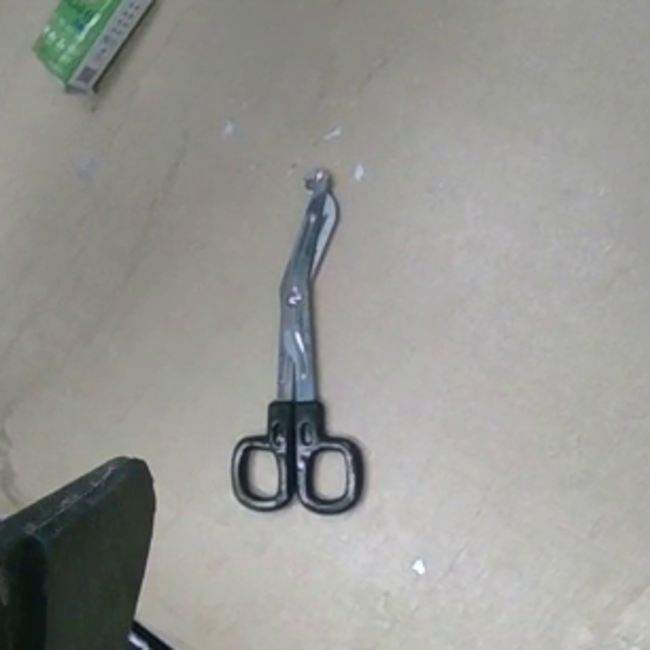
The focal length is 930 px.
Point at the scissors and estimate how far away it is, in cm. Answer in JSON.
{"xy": [292, 438], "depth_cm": 39.5}
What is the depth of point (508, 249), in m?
0.362
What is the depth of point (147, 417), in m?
0.431
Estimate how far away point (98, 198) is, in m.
0.446
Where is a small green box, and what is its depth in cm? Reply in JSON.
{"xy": [105, 3], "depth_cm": 42.2}
